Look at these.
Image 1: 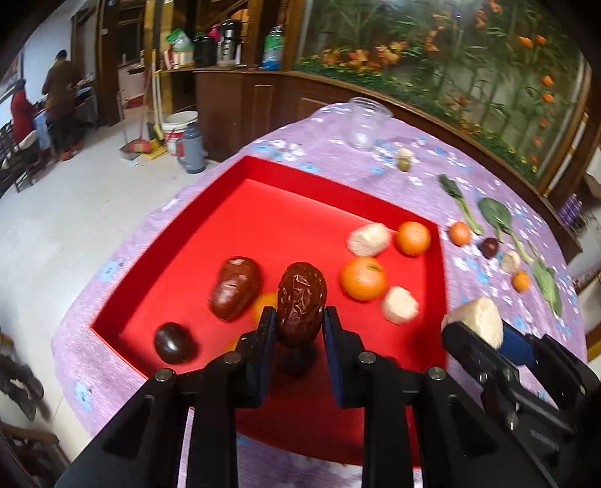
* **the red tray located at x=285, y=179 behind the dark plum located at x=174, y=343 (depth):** 13cm
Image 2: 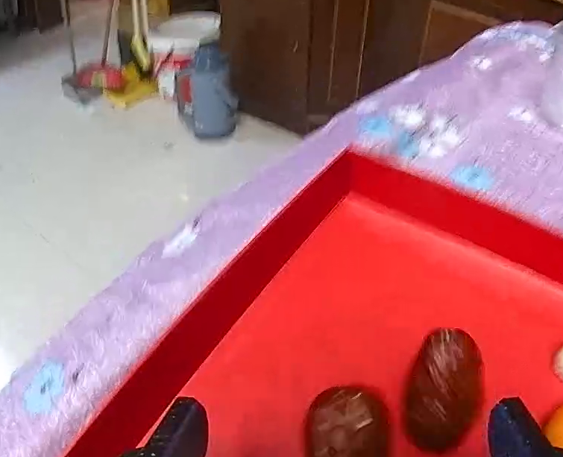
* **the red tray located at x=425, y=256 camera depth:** 23cm
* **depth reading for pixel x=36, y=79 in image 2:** 228cm
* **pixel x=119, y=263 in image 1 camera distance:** 16cm
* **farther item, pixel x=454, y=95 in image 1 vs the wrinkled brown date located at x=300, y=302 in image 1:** Pixel x=454, y=95 in image 1
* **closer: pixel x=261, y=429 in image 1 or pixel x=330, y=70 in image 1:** Pixel x=261, y=429 in image 1
